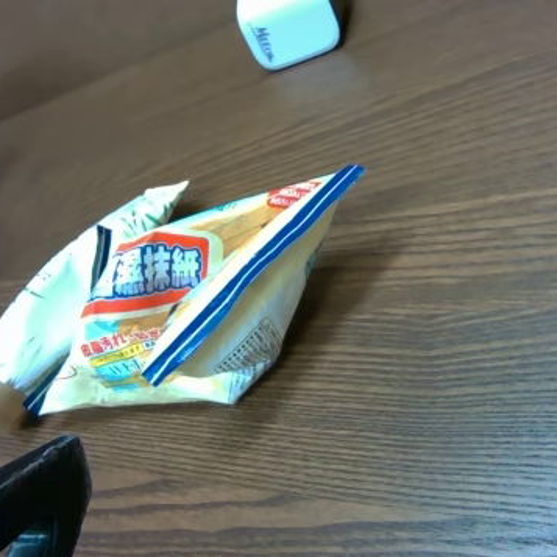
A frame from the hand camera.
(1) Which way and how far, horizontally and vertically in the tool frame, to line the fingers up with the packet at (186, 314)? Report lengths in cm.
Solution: Shift 6.3 centimetres left and 3.5 centimetres down.
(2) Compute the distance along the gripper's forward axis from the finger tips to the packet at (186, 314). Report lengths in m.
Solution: The packet at (186, 314) is 0.122 metres ahead.
